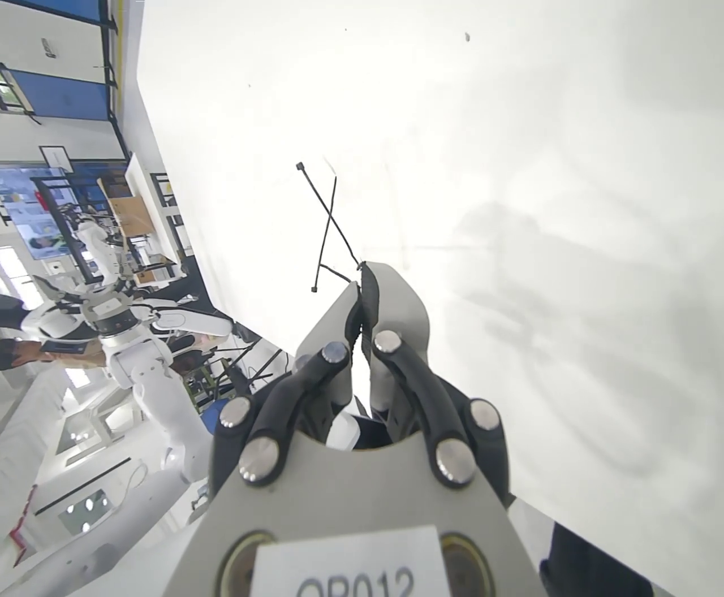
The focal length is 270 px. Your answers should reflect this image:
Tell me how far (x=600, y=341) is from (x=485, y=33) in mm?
157

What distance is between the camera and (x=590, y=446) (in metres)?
0.14

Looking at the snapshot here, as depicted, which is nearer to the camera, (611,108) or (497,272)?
(611,108)

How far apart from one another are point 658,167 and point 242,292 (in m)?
0.56

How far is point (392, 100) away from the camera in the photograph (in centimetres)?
16.2

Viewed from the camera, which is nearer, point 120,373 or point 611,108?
point 611,108

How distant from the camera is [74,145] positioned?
3.85m

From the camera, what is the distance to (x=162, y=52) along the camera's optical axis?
411 millimetres

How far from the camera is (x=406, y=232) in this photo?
186mm

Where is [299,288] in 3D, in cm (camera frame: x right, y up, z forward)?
(-8.7, -0.3, 33.3)

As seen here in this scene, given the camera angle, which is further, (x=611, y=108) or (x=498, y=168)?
(x=498, y=168)

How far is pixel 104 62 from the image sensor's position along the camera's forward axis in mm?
3025

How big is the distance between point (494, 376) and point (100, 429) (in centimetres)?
559.2

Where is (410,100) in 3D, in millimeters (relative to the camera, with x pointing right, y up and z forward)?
(27, 113, 154)

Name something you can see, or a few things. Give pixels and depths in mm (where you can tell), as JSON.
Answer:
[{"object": "white bench", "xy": [508, 112], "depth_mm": 122}, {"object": "black zip tie", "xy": [313, 189]}]

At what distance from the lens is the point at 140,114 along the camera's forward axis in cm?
300.7

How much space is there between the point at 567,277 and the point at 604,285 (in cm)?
1.4

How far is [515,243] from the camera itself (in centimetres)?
13.7
